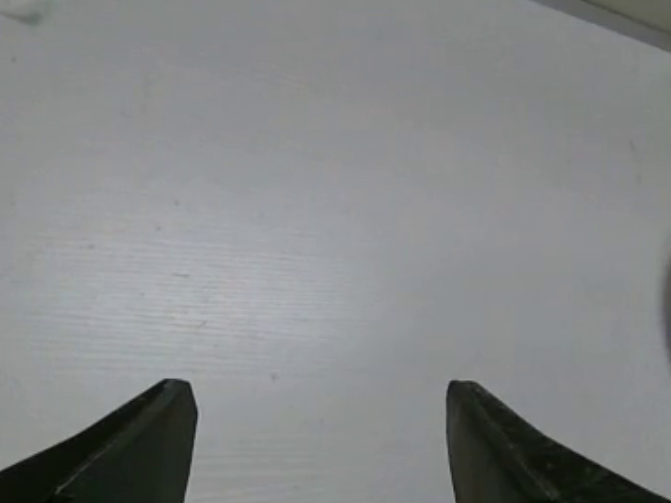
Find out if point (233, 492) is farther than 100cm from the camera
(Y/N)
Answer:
N.
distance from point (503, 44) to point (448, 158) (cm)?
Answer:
13.5cm.
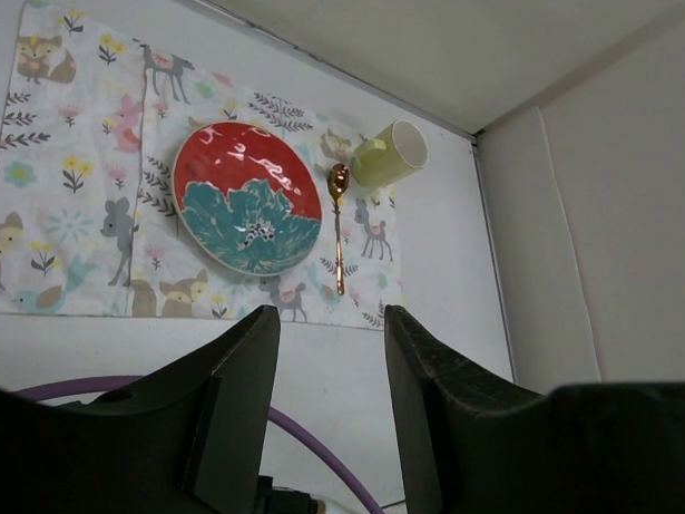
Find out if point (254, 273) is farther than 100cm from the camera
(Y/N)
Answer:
N.
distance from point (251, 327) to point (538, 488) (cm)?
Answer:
8.9cm.
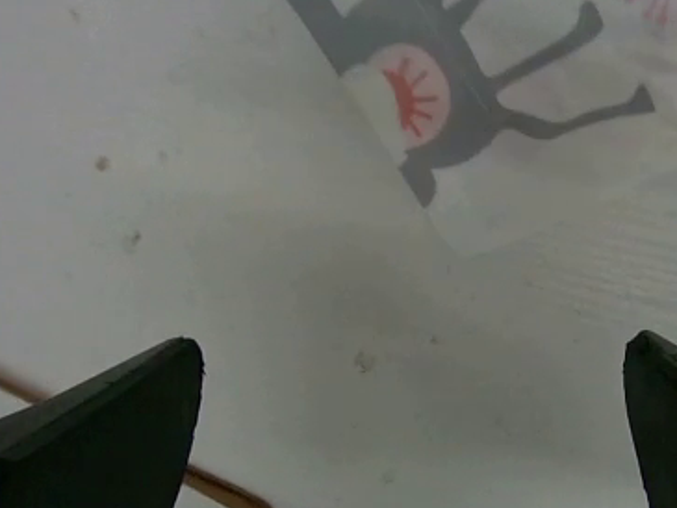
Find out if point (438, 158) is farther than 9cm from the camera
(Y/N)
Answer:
Y.
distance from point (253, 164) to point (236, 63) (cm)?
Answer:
3.0cm.
